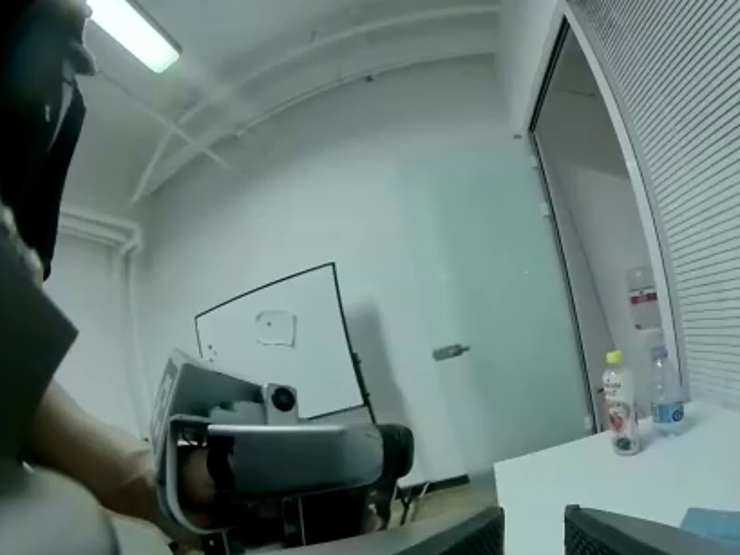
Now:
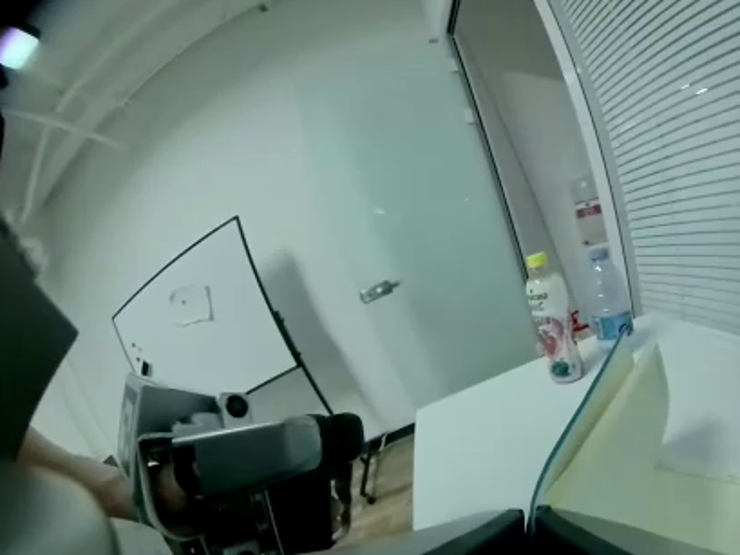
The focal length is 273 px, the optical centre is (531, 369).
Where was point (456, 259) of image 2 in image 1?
[522, 334]
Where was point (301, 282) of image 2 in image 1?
[380, 331]
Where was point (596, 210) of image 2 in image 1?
[650, 297]
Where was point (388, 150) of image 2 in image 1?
[473, 232]
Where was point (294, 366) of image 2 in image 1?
[360, 404]
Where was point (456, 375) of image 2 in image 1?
[508, 438]
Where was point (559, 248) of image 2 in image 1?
[614, 333]
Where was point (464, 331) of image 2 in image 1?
[520, 399]
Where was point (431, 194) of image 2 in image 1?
[507, 275]
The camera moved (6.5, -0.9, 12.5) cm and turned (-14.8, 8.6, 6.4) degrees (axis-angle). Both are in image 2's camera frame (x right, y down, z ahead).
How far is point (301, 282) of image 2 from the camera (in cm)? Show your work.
Same point in image 1: (380, 331)
Lens distortion: too large to triangulate
Depth by eye ≈ 130.4 cm
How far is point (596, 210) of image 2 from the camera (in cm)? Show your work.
Same point in image 1: (650, 297)
Lens distortion: too large to triangulate
Depth by eye ≈ 160.7 cm
